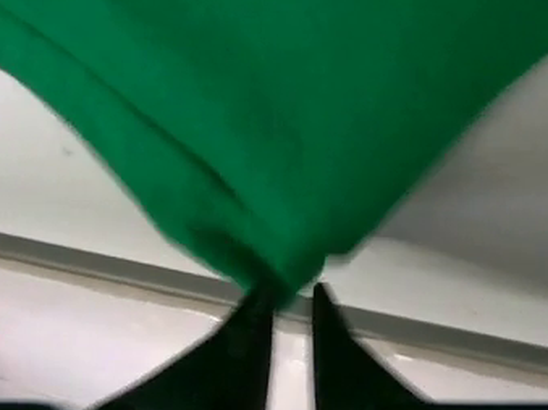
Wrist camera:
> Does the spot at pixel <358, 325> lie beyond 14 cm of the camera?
Yes.
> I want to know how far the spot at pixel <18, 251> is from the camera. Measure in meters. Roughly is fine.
0.25 m.
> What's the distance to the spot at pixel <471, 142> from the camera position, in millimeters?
136 mm.
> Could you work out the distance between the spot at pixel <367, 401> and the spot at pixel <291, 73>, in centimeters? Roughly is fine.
8 cm.
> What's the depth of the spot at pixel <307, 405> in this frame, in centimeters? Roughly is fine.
26 cm.
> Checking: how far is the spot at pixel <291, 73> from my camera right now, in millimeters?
137 mm.
